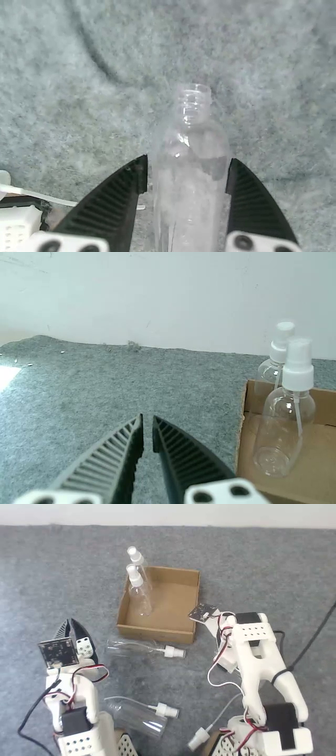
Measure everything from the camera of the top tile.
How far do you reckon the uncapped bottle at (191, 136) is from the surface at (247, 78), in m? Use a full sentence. The surface at (247, 78) lies at a distance from the uncapped bottle at (191, 136) of about 0.044 meters.
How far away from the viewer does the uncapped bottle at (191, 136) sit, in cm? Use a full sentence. In camera coordinates, the uncapped bottle at (191, 136) has a depth of 13.5 centimeters.
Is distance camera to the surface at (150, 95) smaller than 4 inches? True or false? False.
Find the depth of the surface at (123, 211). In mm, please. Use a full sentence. The surface at (123, 211) appears at a camera distance of 95 millimeters.
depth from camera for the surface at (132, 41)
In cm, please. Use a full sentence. The estimated depth of the surface at (132, 41) from the camera is 12.5 centimeters.
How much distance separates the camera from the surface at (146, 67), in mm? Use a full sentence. In camera coordinates, the surface at (146, 67) has a depth of 131 millimeters.
